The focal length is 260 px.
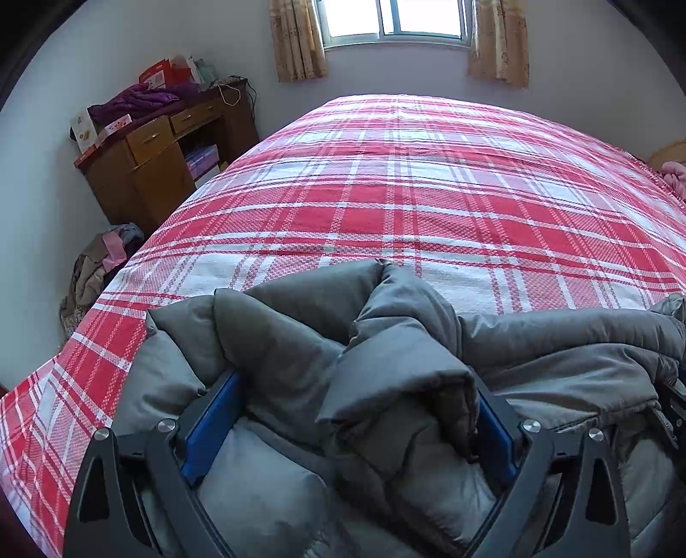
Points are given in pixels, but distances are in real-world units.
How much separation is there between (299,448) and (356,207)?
16.6 centimetres

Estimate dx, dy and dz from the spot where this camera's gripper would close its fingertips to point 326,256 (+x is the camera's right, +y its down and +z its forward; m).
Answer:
(-0.011, -0.058, 0.028)

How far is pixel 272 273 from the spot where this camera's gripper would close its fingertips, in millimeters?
68

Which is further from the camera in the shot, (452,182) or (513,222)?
(452,182)

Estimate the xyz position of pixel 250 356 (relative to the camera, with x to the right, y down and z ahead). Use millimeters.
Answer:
(-38, 24, 100)

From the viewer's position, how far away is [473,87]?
110.5cm

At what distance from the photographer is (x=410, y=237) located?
164 millimetres

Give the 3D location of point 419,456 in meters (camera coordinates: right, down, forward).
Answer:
(0.022, 0.047, 0.065)

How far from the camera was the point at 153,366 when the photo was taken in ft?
0.282

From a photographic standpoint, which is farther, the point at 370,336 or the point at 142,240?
the point at 142,240

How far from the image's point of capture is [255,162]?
313mm

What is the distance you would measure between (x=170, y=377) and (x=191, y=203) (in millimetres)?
255

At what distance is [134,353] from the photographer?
4.96 inches

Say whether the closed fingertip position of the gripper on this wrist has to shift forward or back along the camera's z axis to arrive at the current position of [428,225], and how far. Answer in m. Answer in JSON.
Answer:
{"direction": "forward", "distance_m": 0.040}

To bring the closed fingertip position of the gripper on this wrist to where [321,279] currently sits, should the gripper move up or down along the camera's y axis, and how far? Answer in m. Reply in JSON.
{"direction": "up", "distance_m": 0.042}

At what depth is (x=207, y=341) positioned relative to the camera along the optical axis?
0.103m

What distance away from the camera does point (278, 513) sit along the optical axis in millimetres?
59

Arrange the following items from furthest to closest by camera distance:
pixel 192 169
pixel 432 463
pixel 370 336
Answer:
pixel 192 169 > pixel 370 336 > pixel 432 463

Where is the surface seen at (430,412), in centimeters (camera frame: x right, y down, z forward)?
(2.6, 3.6, 7.2)

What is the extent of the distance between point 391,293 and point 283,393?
2.21 inches

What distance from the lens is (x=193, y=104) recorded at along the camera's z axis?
985mm

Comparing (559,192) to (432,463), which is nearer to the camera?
(432,463)

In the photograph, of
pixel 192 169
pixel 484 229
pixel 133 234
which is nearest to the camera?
pixel 484 229

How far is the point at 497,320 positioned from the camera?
106 mm

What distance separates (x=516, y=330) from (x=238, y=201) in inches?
9.84

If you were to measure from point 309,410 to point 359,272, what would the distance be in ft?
0.200

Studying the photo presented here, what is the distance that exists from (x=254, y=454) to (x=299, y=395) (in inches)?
1.15
